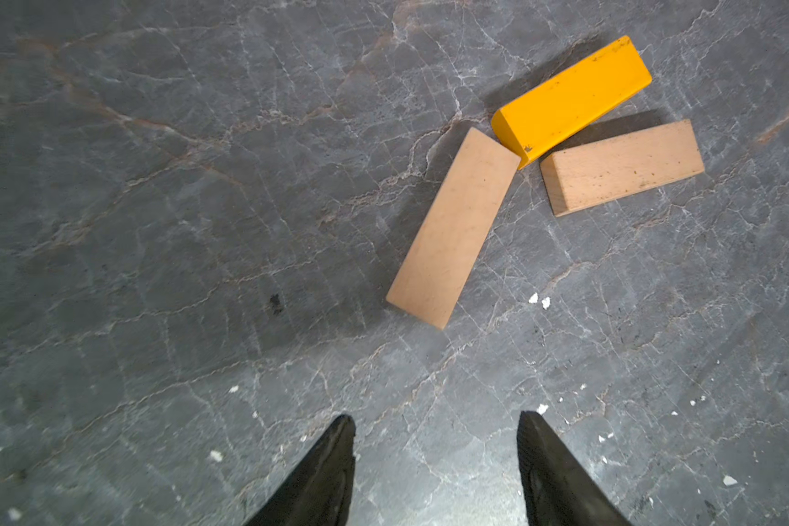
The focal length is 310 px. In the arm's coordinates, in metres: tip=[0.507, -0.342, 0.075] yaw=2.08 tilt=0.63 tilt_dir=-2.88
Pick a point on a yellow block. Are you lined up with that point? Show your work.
Yellow block: at (571, 95)
Spot straight below the gripper: (418, 390)
Gap right in the picture ≈ 0.077 m
Gap up in the picture ≈ 0.139 m
Picture right, in the arm's axes = (cos(yaw), sin(yaw)) = (cos(2.08), sin(2.08)) = (-0.487, 0.873)
Picture up, in the arm's axes = (-sin(yaw), cos(yaw)) = (-0.873, -0.487)
Move = gap right × picture right + gap up × picture up = 0.077 × (-0.487, 0.873) + 0.139 × (-0.873, -0.487) = (-0.159, 0.000) m
Goal = tip + move = (0.507, -0.342) + (-0.159, 0.000) = (0.348, -0.342) m
Length of the move = √((-0.159)² + 0.000²) = 0.159 m
Lined up (within 0.02 m)? 0.159 ≥ 0.02, so no
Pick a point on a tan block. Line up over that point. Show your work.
Tan block: at (452, 228)
Spot straight below the gripper: (418, 390)
Gap right in the picture ≈ 0.014 m
Gap up in the picture ≈ 0.071 m
Picture right, in the arm's axes = (cos(yaw), sin(yaw)) = (cos(2.08), sin(2.08)) = (-0.487, 0.873)
Picture up, in the arm's axes = (-sin(yaw), cos(yaw)) = (-0.873, -0.487)
Move = gap right × picture right + gap up × picture up = 0.014 × (-0.487, 0.873) + 0.071 × (-0.873, -0.487) = (-0.069, -0.022) m
Goal = tip + move = (0.507, -0.342) + (-0.069, -0.022) = (0.438, -0.364) m
Length of the move = √((-0.069)² + (-0.022)²) = 0.072 m
Lined up before the move (within 0.02 m)? 0.072 ≥ 0.02, so no
